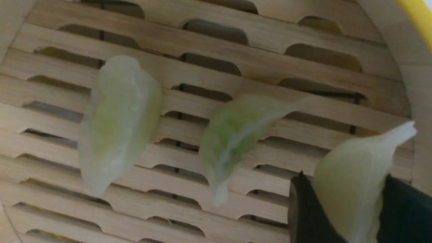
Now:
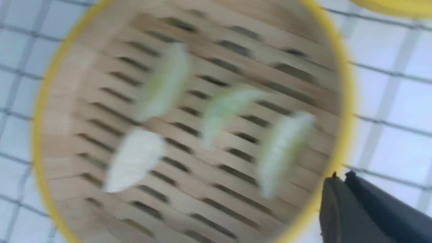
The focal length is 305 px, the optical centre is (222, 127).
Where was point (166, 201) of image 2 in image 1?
out of view
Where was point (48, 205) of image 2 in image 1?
out of view
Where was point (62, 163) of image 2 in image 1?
out of view
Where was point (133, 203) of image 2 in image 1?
out of view
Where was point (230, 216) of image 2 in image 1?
out of view
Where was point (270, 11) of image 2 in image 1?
out of view
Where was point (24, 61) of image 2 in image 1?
out of view
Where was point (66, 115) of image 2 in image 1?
out of view
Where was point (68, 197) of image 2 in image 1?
out of view
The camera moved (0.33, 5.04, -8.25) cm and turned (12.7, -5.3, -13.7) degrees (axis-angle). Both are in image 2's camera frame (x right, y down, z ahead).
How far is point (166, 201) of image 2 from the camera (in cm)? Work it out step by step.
Match in image 1: out of view, so can't triangulate
Depth by eye ≈ 23.4 cm
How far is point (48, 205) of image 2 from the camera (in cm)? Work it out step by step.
Match in image 1: out of view, so can't triangulate
Depth by eye ≈ 20.9 cm
